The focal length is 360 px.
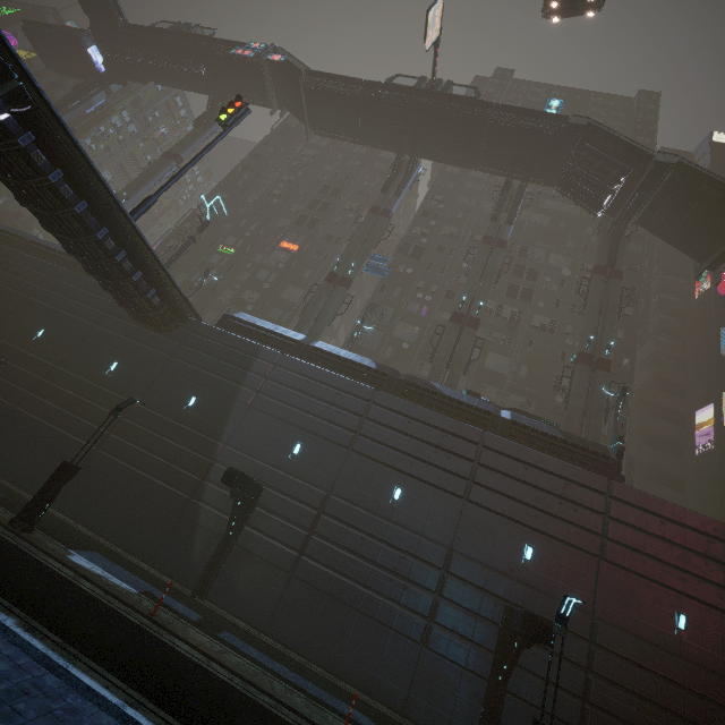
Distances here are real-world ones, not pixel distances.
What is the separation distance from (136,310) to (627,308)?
4004 centimetres

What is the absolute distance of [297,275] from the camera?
39.4 meters

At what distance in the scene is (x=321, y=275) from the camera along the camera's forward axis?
3950 centimetres

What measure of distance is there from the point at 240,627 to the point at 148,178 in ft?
135

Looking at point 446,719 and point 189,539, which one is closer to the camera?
point 446,719

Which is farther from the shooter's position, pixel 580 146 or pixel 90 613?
pixel 580 146

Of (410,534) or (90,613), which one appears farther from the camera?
(410,534)

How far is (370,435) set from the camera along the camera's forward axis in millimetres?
18609

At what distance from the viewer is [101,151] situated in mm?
59469

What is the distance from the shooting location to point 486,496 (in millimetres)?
16984

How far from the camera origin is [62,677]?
673 centimetres

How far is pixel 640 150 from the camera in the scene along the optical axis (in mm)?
26422

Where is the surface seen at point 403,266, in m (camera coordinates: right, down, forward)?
(4.28, -9.91, 37.53)

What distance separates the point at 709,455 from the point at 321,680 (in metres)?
33.1

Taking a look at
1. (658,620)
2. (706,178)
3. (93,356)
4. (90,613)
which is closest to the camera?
(90,613)

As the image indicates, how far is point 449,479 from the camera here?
17422mm

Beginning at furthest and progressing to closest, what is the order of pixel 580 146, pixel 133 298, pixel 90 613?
pixel 580 146, pixel 133 298, pixel 90 613

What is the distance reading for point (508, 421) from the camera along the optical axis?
19297 millimetres

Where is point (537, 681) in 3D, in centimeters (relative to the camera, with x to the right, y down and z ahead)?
(662, 1206, 1371)

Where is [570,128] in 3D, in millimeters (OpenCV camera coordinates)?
(16943, -19067, 29547)

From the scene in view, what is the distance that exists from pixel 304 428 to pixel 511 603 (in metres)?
11.9

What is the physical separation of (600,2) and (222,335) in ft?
124

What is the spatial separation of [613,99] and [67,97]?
246 feet
